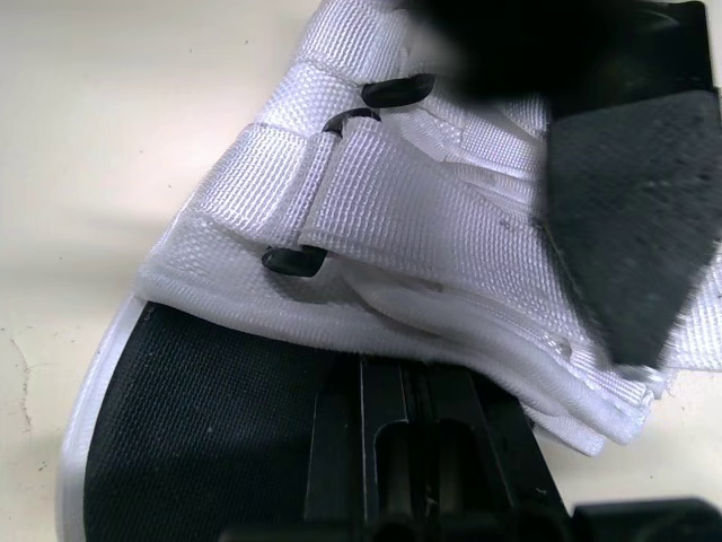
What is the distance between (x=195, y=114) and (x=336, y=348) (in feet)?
0.290

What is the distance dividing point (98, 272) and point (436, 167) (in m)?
0.091

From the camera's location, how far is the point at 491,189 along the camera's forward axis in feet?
0.314

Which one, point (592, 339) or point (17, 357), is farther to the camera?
point (17, 357)

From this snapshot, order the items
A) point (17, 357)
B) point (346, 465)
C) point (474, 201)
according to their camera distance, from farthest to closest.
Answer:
point (17, 357) > point (474, 201) > point (346, 465)

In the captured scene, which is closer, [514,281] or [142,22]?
[514,281]

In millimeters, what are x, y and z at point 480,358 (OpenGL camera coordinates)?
(19, -14, -73)

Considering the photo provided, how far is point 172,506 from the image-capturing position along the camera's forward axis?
8.3 cm

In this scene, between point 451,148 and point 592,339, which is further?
point 451,148

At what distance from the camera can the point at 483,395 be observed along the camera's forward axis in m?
0.072

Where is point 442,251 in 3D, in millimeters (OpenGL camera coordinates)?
(13, 3, -72)

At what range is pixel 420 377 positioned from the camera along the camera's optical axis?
0.072 meters

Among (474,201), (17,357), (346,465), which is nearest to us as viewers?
(346,465)

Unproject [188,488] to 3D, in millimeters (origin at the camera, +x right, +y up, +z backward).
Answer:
(-34, -42, -84)

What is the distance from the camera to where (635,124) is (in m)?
0.084

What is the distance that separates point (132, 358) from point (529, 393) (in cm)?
7.4

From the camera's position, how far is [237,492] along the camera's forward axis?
0.284ft

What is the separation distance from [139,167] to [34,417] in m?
0.068

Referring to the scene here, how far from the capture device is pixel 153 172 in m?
0.122

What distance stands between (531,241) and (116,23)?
12.3 cm

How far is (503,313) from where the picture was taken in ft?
0.239

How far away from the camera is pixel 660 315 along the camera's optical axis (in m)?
0.075

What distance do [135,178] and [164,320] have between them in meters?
0.054
